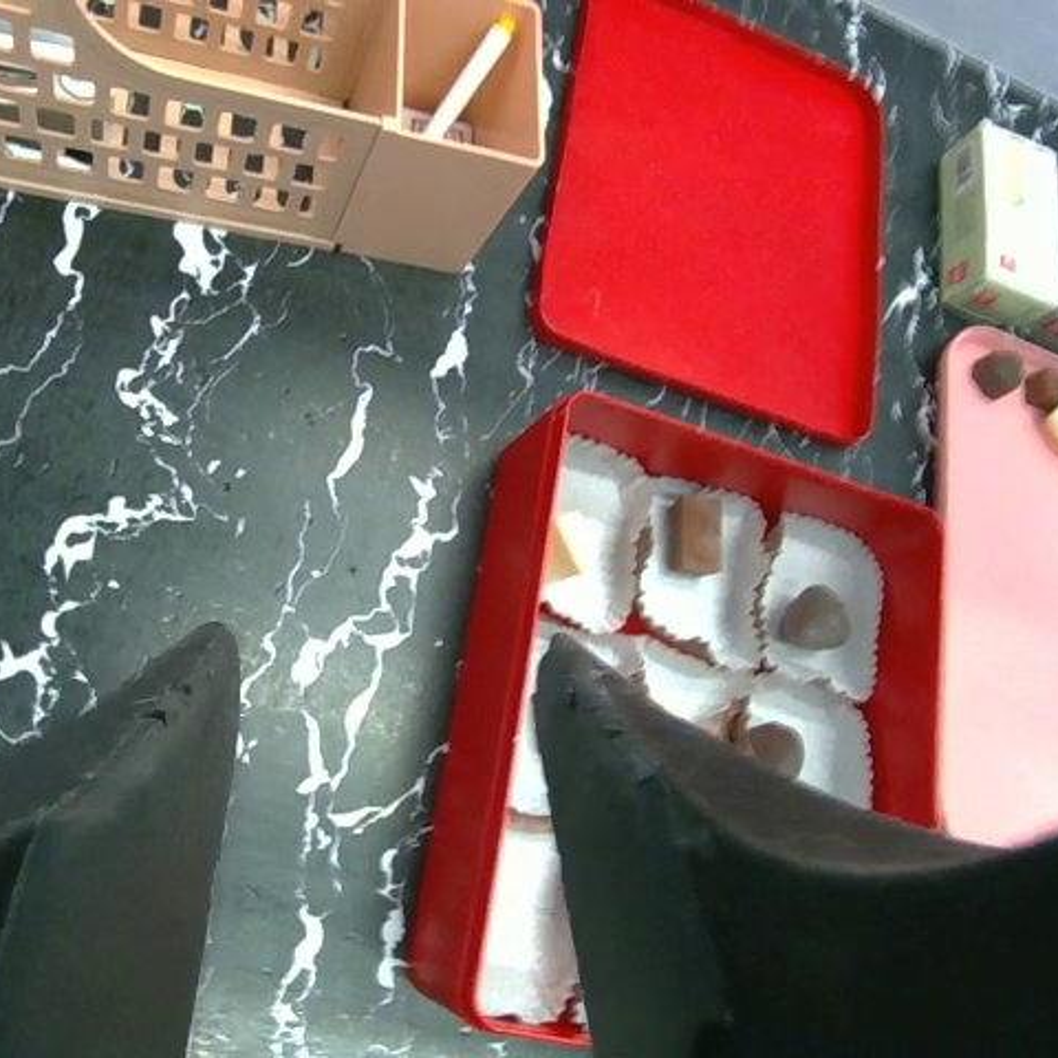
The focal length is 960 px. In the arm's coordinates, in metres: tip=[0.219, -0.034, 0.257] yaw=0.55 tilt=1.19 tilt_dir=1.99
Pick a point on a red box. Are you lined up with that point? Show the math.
Red box: pixel (679, 450)
Going straight down, the gripper lands at: (200, 754)
Gap right in the image ~ 0.197 m
Gap up in the image ~ 0.135 m
Image right, in the arm's axes = (cos(yaw), sin(yaw)) = (cos(0.55), sin(0.55)) = (0.853, 0.523)
Image up, in the arm's axes = (-sin(yaw), cos(yaw)) = (-0.523, 0.853)
Move = gap right * image right + gap up * image up = 0.197 * (0.853, 0.523) + 0.135 * (-0.523, 0.853) = (0.097, 0.218) m
Goal = tip + move = (0.219, -0.034) + (0.097, 0.218) = (0.316, 0.184) m
Distance to move = sqrt(0.097**2 + 0.218**2) = 0.239 m
Lined up (within 0.02 m)? 0.239 >= 0.02, so no
